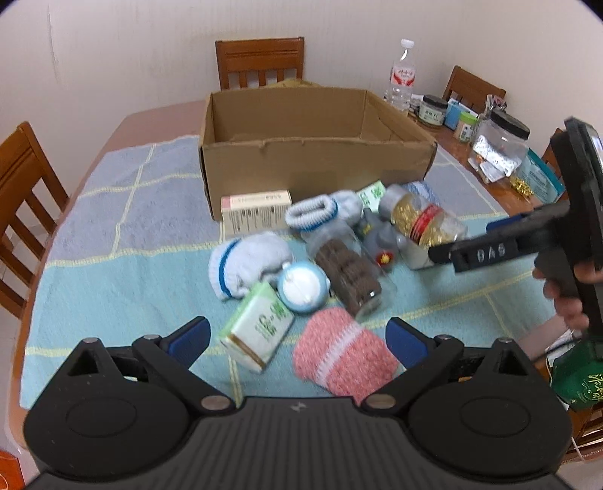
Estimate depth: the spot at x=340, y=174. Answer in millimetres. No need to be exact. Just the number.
314

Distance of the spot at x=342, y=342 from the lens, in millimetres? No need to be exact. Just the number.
204

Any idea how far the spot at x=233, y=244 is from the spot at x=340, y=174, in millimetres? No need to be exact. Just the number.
148

